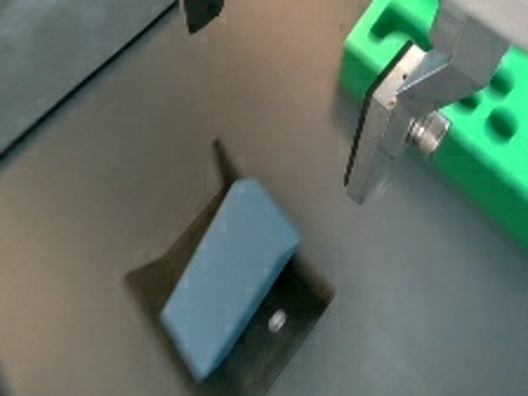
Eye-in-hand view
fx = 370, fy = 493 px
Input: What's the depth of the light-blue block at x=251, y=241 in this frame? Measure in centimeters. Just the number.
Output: 24.0
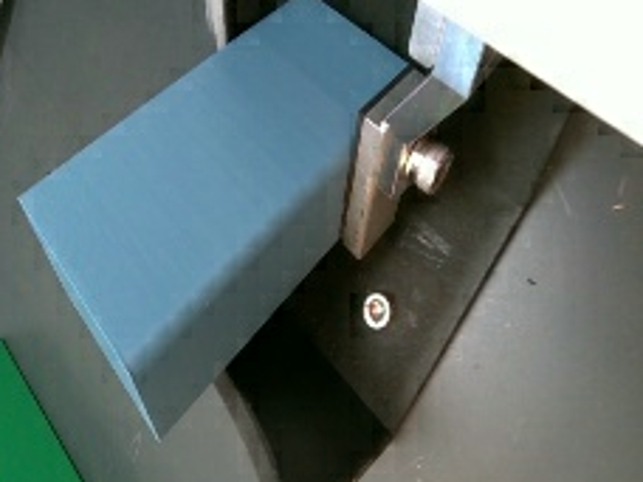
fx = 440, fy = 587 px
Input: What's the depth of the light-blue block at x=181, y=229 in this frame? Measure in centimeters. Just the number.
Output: 11.0
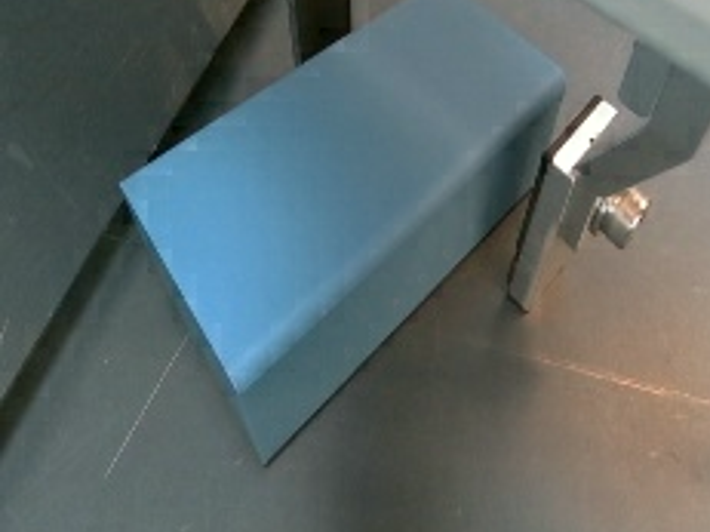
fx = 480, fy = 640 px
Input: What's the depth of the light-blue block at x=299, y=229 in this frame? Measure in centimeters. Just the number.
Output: 9.9
